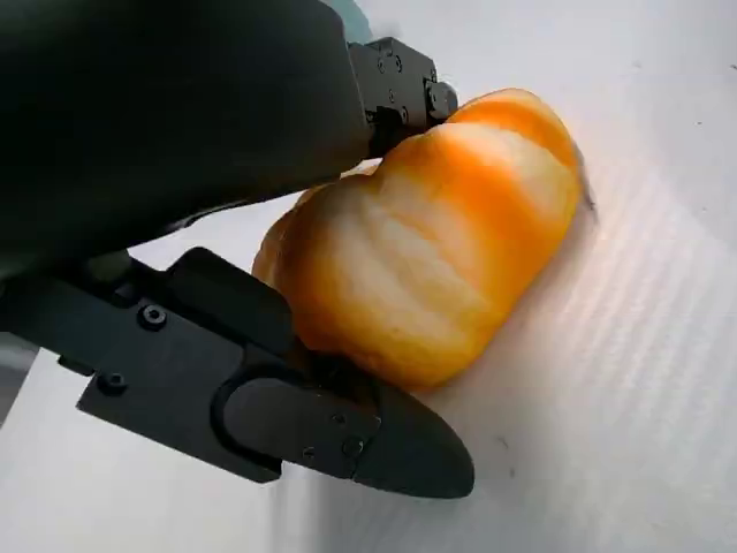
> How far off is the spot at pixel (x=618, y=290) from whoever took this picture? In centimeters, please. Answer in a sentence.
In this image, the depth of the spot at pixel (x=618, y=290) is roughly 10.7 cm.
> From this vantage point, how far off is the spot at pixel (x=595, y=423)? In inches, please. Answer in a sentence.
The distance from the camera to the spot at pixel (x=595, y=423) is 3.8 in.
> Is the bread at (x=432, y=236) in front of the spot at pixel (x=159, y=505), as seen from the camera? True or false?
true
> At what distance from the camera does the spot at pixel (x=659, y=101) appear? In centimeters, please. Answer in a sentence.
From the viewpoint of this photo, the spot at pixel (x=659, y=101) is 12.4 cm away.
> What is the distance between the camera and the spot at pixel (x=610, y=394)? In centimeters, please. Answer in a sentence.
The spot at pixel (x=610, y=394) has a depth from the camera of 9.8 cm.
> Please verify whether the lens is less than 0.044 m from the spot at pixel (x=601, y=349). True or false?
false
